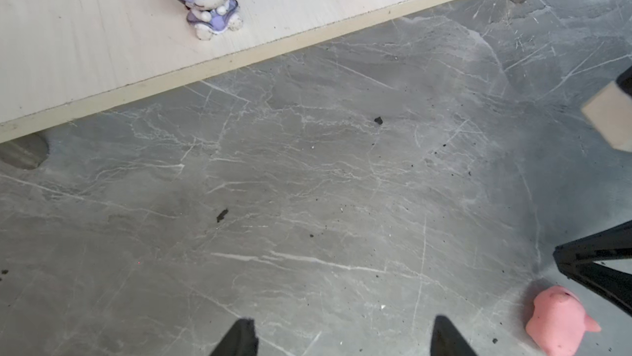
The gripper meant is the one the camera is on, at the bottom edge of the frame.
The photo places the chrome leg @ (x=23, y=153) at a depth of 23 centimeters.
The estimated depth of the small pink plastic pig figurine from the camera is 22 centimeters.
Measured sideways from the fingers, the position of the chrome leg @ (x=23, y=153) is 21 centimeters left.
